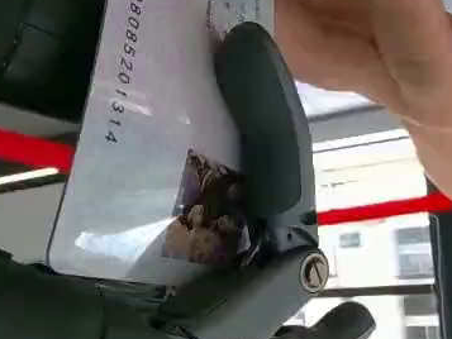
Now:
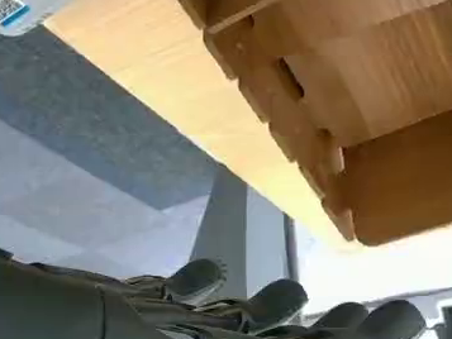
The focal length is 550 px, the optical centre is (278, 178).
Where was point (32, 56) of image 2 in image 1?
out of view
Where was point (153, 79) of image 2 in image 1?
out of view
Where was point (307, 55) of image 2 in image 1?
out of view
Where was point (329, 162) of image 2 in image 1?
out of view
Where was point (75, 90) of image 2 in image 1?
out of view
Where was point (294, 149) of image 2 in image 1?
out of view
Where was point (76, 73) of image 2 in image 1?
out of view
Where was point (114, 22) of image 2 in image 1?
out of view
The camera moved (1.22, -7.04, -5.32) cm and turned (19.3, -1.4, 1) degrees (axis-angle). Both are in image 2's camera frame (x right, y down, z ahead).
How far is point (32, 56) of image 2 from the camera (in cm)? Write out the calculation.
In image 1: out of view, so can't triangulate
Depth ≈ 143.0 cm
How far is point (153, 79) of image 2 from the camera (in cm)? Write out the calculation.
In image 1: out of view, so can't triangulate
Depth ≈ 37.2 cm
